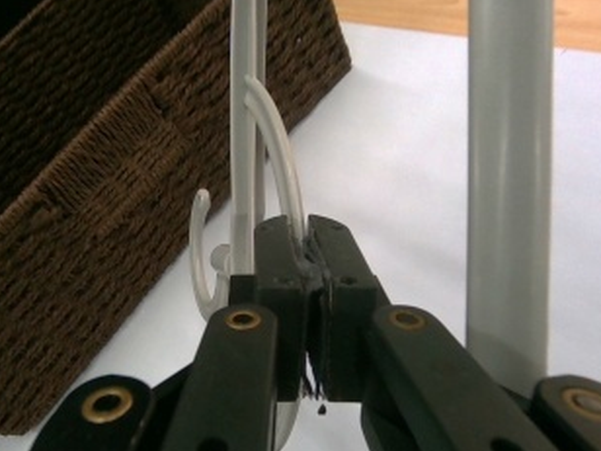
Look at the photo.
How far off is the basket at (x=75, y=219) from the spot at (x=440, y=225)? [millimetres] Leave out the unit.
211

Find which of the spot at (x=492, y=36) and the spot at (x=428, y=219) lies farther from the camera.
spot at (x=428, y=219)

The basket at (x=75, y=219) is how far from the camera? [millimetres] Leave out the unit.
236

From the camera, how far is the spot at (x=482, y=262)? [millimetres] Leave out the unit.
78

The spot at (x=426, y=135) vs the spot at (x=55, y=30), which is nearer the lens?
spot at (x=426, y=135)

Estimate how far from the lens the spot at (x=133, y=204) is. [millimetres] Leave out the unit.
260

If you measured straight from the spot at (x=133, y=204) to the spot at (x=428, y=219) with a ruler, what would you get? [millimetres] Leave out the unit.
180

